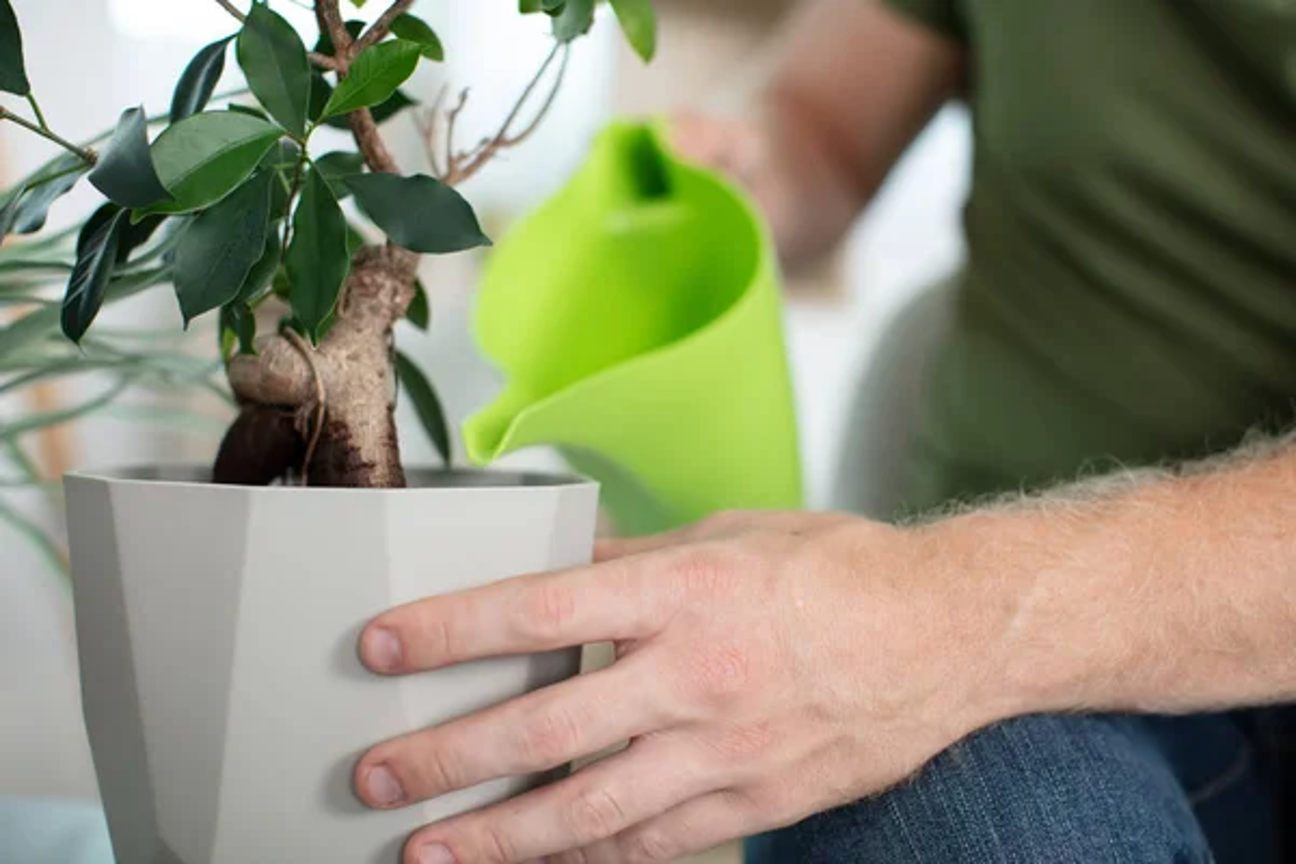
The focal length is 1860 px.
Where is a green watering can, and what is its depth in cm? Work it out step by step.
Position in the image: (642, 340)
Edge pixels: (599, 137), (698, 517)
Span in pixels = √((698 − 599)² + (517 − 137)²) = 393 px
True span ≈ 15.7 cm
Distance = focal length × true span / span in pixels = 1860 × 15.7 / 393 = 74.3 cm
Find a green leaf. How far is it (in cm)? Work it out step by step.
Position in the image: (316, 255)
Edge pixels: (312, 338), (318, 173)
Span in pixels = √((318 − 312)² + (338 − 173)²) = 165 px
True span ≈ 4.3 cm
Distance = focal length × true span / span in pixels = 1860 × 4.3 / 165 = 48.5 cm
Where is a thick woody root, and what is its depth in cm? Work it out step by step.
Position in the image: (325, 392)
Edge pixels: (264, 484), (411, 255)
Span in pixels = √((411 − 264)² + (484 − 255)²) = 272 px
True span ≈ 8.0 cm
Distance = focal length × true span / span in pixels = 1860 × 8.0 / 272 = 54.7 cm
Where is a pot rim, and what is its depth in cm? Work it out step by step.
Position in the image: (413, 480)
Edge pixels: (63, 476), (595, 484)
Span in pixels = √((595 − 63)² + (484 − 476)²) = 532 px
True span ≈ 17.3 cm
Distance = focal length × true span / span in pixels = 1860 × 17.3 / 532 = 60.5 cm
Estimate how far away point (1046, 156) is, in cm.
90.5
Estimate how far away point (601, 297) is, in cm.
79.0
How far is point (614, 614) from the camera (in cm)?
51.4
